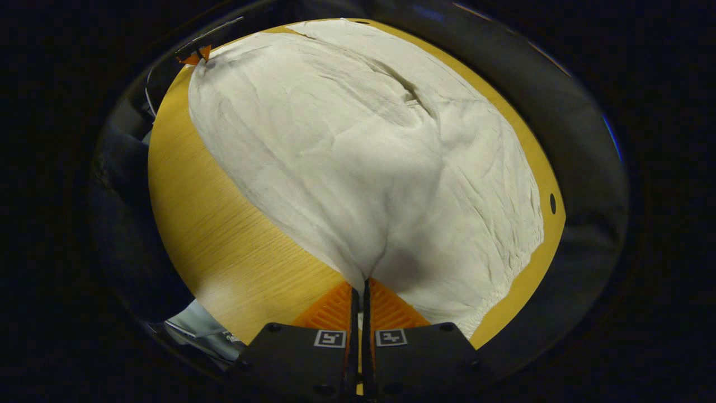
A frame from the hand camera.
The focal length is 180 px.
(1) Guess how far the spot at <229, 284> is from the lens. In millimetres, please. Spell it out.
Solution: One hundred twenty-three millimetres.
(2) quick q: the spot at <410, 244> under 70 millimetres from the cam? Answer yes or no.
Solution: No.
(3) Tell me the distance from the viewpoint to the spot at <416, 196>. In millimetres, please. Spell it out.
Solution: One hundred fifty-five millimetres.
(4) For the log: distance between the spot at <492, 266> and the spot at <338, 323> (millimetres)? Spell it out.
Solution: One hundred ninety-one millimetres.
(5) So how far away from us is the spot at <492, 266> in this picture (millimetres)? Spell it out.
Solution: One hundred sixty-one millimetres.
